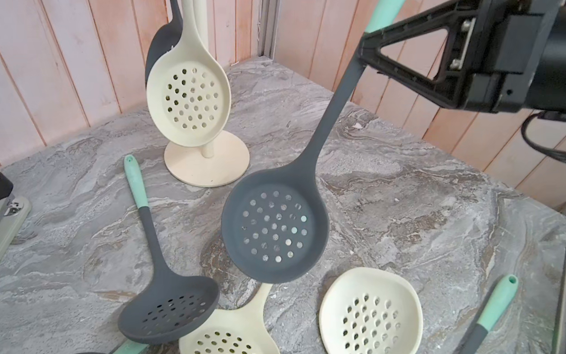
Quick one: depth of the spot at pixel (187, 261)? 36.4 centimetres
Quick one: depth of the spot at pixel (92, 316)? 30.0 centimetres
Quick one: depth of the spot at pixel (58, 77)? 46.7 centimetres
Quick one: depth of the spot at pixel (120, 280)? 33.2 centimetres
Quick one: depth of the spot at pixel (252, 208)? 28.5 centimetres
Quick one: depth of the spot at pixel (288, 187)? 28.6 centimetres
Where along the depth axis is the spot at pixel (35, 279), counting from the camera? 31.6 centimetres
